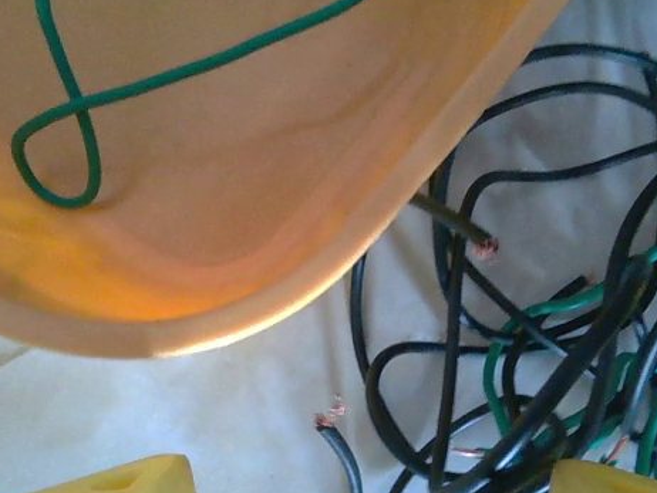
How far away from the viewer does the surface at (216,151) sit in inches?
Answer: 6.3 inches
Estimate how far from the lens the surface at (144,455) is. [inches]
Answer: 5.7 inches
How far away does the surface at (410,169) sit from the point where this was shot in inches?
Answer: 3.7 inches
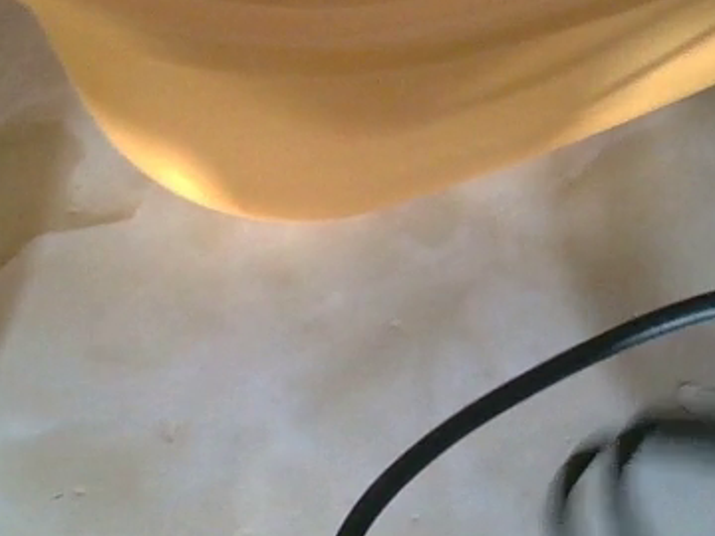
How far away from the viewer does the surface at (328,535) sit in inches?
Answer: 4.7 inches
Estimate how far from the lens the surface at (8,147) is. [inches]
Answer: 5.6 inches
How far away does the surface at (189,427) sit from the point where this was shot in inches?
Answer: 4.9 inches
